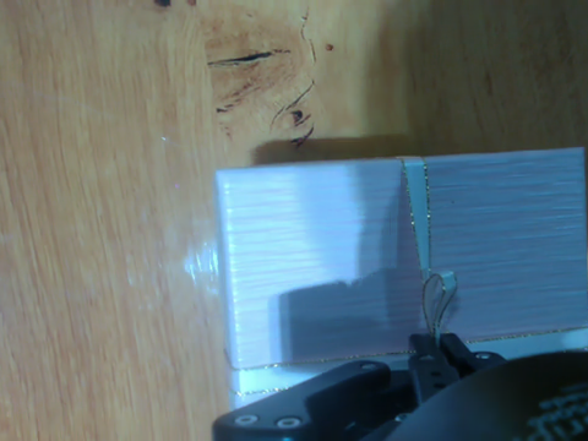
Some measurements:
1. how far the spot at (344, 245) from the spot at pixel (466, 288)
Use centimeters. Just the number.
4
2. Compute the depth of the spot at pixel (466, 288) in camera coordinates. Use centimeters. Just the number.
18
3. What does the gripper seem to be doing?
It seems to be gripping or pulling the ribbon, perhaps to untie the bow.
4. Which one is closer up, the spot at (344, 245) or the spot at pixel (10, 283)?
spot at (344, 245)
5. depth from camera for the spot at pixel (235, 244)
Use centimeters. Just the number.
17
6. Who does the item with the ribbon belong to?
Can't tell from the photo.
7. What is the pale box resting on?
A wooden surface.
